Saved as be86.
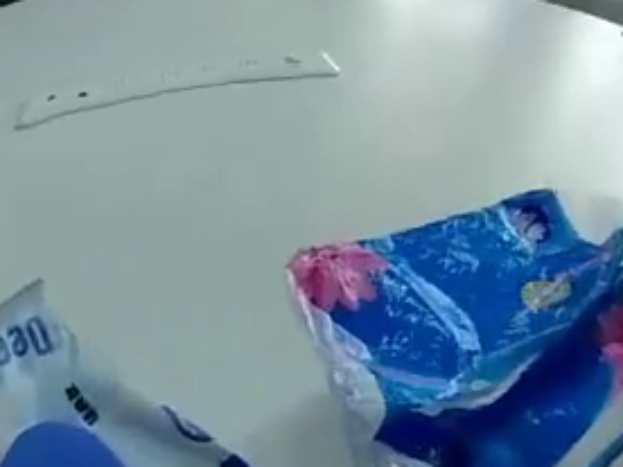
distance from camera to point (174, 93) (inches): 15.2
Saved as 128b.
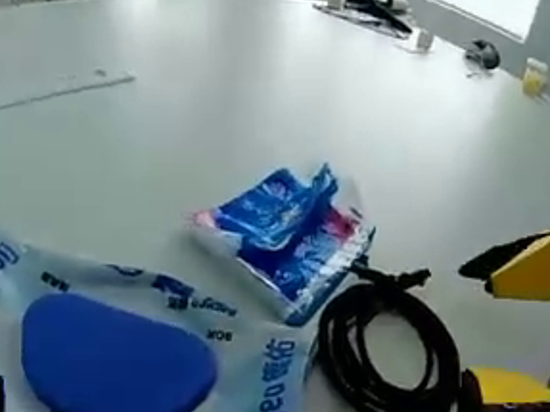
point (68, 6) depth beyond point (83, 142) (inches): 16.7
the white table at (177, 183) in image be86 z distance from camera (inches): 11.5
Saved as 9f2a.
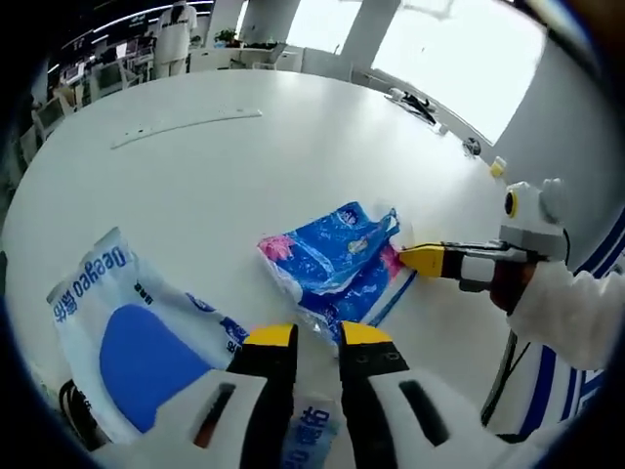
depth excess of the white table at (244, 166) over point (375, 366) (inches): 6.5
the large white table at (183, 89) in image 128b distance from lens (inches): 19.6
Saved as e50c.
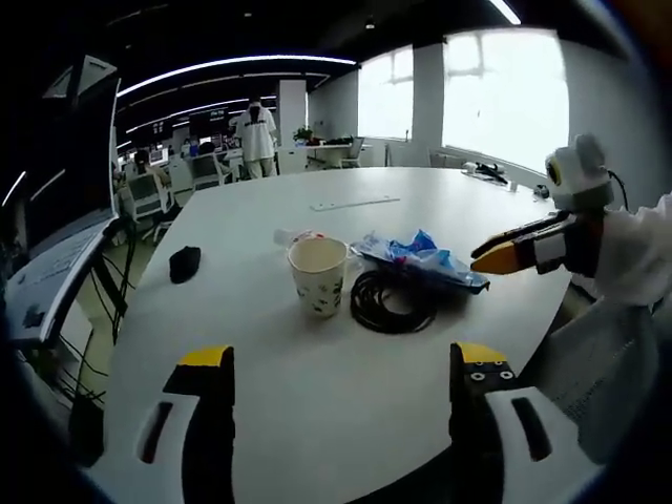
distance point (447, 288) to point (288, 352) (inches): 8.5
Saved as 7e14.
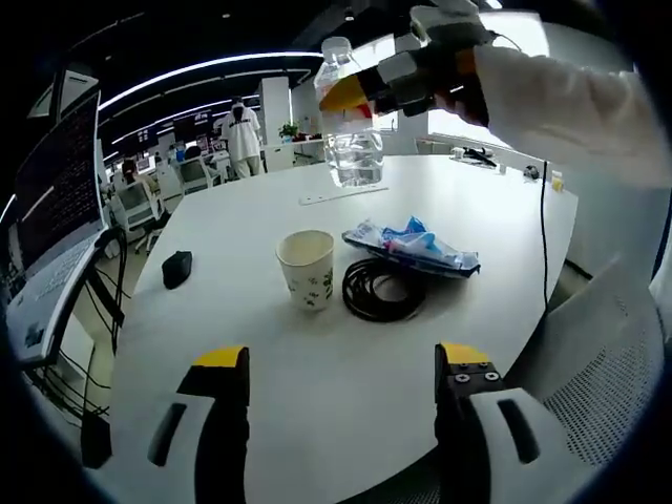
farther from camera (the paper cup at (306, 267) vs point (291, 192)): point (291, 192)
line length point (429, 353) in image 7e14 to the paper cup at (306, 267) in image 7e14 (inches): 6.3
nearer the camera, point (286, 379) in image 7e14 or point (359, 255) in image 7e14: point (286, 379) in image 7e14
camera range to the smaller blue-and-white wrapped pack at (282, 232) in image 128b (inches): 11.3
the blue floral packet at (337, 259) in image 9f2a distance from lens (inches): 7.0
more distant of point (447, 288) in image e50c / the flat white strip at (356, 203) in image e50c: flat white strip at (356, 203) in image e50c
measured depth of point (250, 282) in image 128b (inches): 10.1
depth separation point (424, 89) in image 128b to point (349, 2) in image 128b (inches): 29.8
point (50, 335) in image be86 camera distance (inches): 7.3
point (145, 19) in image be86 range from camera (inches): 21.8
